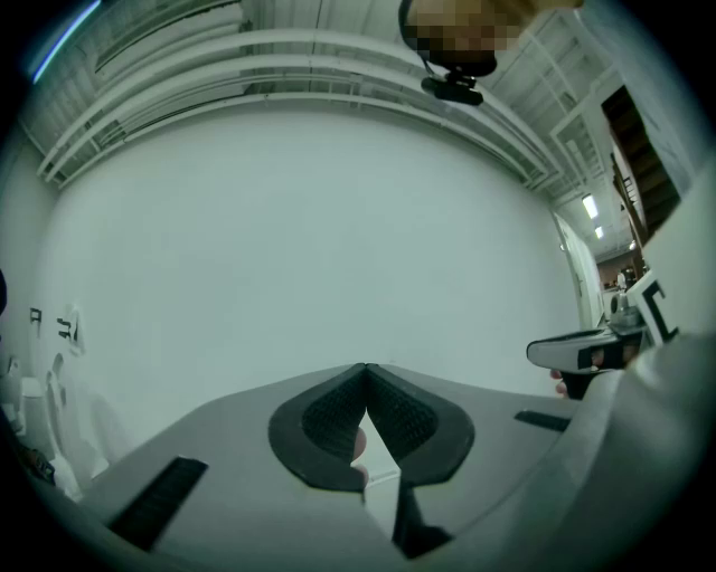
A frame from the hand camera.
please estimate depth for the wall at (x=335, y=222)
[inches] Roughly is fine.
The wall at (x=335, y=222) sits about 25 inches away.
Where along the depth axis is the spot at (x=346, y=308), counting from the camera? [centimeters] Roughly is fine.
Looks like 56 centimeters.
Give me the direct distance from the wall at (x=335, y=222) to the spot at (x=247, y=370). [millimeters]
It comes to 599 millimeters.
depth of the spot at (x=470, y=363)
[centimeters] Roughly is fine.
Somewhere near 61 centimeters.
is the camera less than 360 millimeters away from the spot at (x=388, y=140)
no
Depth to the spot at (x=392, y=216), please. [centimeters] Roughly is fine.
The depth is 69 centimeters.
